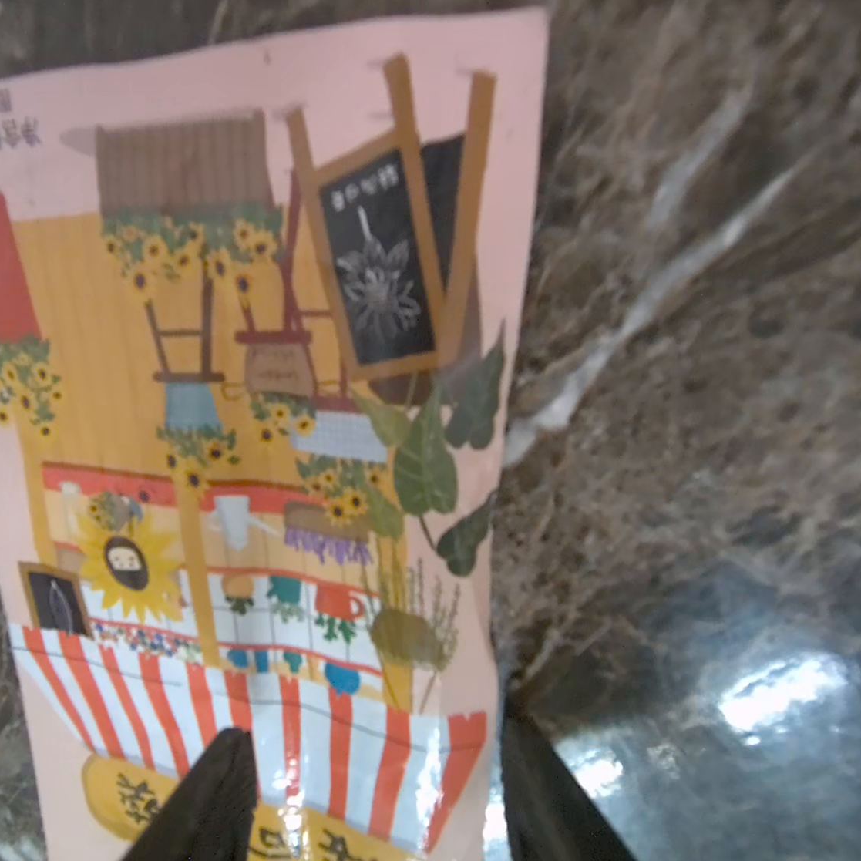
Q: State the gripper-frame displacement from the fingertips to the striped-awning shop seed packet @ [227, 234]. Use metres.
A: left 0.025 m / up 0.080 m / forward 0.030 m
